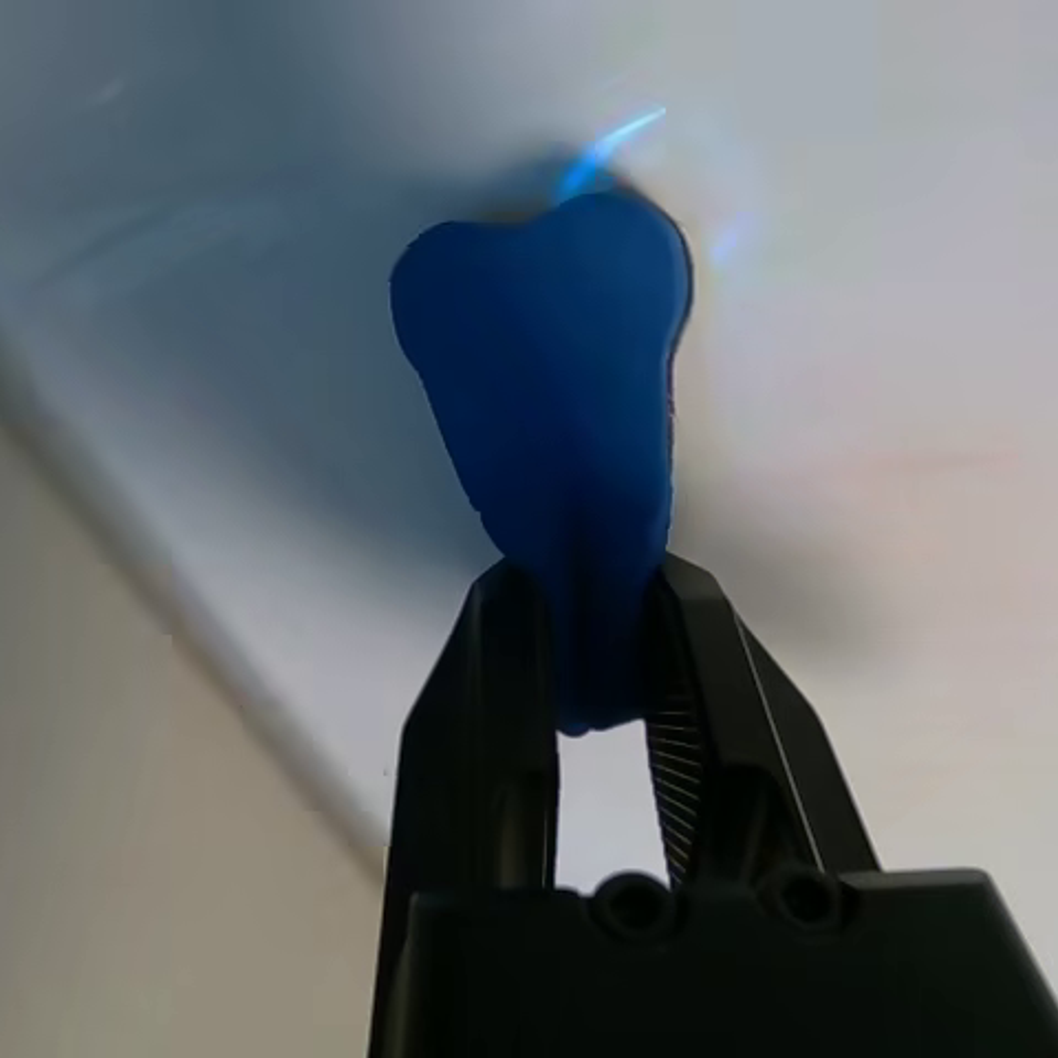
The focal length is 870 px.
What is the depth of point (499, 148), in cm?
12.2
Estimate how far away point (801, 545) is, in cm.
15.1
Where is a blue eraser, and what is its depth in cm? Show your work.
Position in the image: (538, 329)
Endpoints: (527, 220), (630, 719)
Size in pixels = sqrt((630 - 527)**2 + (719 - 220)**2) = 510 px
Real size ~ 7.0 cm
Distance from the camera = focal length * real size / size in pixels = 870 * 7.0 / 510 = 11.9 cm
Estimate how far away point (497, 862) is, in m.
0.077
